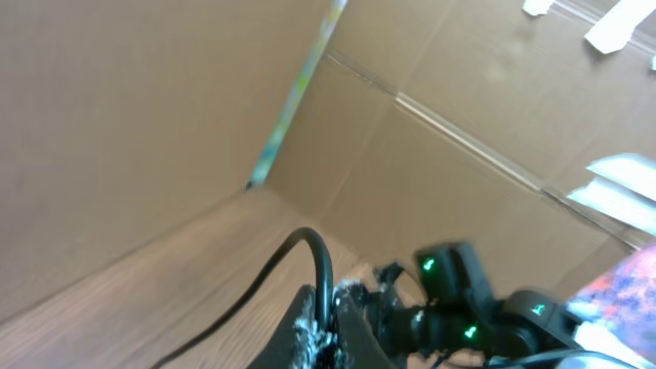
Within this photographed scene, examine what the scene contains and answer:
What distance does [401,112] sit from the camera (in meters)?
0.799

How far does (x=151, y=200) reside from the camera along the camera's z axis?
625 mm

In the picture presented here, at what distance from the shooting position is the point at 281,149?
0.978 m

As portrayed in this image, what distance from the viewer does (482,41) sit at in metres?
0.686

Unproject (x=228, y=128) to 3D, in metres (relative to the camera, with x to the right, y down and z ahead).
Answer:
(-0.213, -0.119, 0.703)

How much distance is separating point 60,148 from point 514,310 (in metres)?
0.549

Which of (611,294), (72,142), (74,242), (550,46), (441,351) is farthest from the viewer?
(611,294)

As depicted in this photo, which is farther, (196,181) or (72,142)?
(196,181)

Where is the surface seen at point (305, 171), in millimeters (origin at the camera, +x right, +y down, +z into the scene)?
(-67, -39, 968)

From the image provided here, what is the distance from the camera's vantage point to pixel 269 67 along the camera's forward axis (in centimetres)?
69.1

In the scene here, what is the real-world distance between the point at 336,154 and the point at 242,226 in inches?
12.38

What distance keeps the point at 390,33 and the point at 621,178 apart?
0.567m

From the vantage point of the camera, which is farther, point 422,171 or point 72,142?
point 422,171

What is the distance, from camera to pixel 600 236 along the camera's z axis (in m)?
0.713

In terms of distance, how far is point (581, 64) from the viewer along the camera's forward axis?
63.4 cm

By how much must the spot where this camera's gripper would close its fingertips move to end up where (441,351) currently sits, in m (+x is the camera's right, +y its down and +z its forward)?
(0.130, 0.157, 0.285)

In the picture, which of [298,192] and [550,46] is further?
[298,192]

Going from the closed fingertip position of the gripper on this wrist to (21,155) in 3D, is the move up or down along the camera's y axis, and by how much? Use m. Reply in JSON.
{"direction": "up", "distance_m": 0.067}

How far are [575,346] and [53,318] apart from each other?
2.298 feet

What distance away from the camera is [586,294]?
764mm

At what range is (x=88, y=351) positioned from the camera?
507 mm

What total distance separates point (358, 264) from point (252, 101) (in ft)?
1.749

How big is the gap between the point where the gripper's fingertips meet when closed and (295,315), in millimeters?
24

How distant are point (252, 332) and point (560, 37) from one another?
2.716 feet

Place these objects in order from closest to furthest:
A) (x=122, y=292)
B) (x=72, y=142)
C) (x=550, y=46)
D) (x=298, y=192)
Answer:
(x=72, y=142)
(x=122, y=292)
(x=550, y=46)
(x=298, y=192)

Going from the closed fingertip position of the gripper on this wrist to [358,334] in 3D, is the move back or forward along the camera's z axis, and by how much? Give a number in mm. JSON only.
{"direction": "back", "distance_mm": 31}

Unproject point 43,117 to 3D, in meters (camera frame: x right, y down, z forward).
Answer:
(-0.315, -0.075, 0.363)
